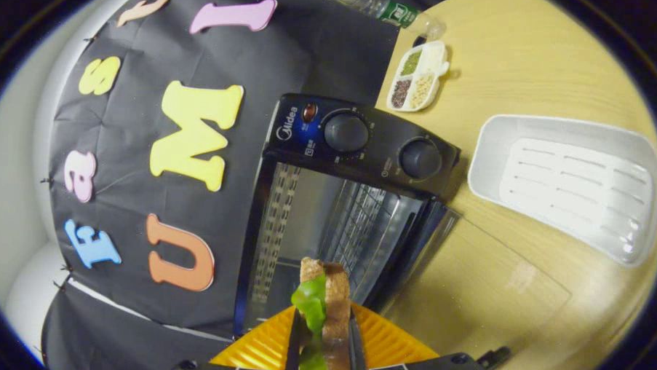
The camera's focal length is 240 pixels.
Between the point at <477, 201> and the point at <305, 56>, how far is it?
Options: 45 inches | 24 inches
24 inches
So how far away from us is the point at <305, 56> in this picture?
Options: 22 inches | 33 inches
22 inches
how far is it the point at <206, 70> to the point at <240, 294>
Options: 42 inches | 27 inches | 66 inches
27 inches
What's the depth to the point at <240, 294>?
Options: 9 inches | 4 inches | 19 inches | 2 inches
9 inches
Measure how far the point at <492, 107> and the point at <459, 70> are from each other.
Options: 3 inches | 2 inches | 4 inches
4 inches
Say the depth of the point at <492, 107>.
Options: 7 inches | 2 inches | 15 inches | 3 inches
7 inches
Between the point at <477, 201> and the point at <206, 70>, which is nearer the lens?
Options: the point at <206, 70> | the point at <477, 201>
the point at <477, 201>
